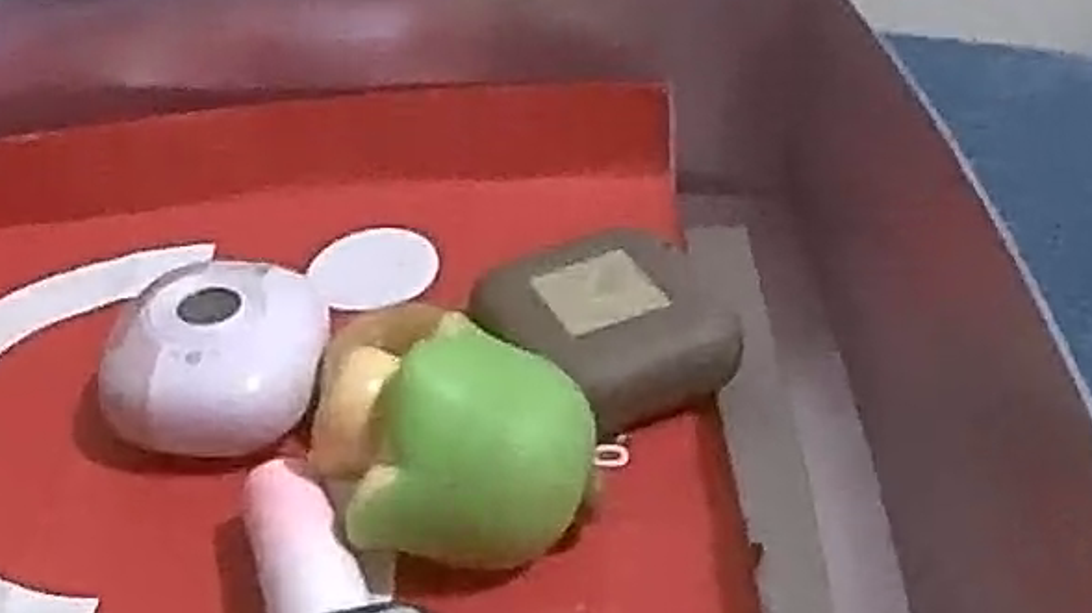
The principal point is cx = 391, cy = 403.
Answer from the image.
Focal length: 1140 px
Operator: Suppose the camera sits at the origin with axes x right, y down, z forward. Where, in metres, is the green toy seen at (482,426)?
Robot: [0.013, -0.003, 0.181]
